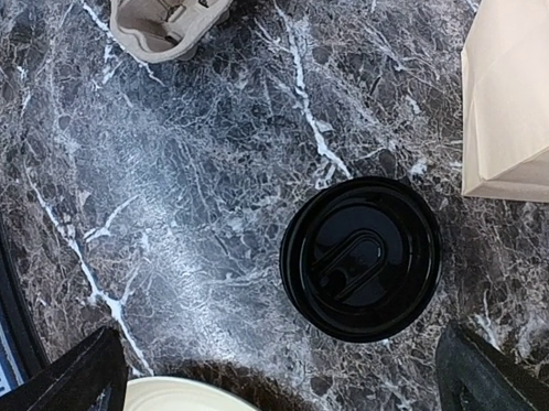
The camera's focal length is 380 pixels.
Would taping a card over the left half of the image leave the black lid mostly uncovered?
Answer: yes
Would the black lid survive a crop that discards the left half of the image?
Answer: yes
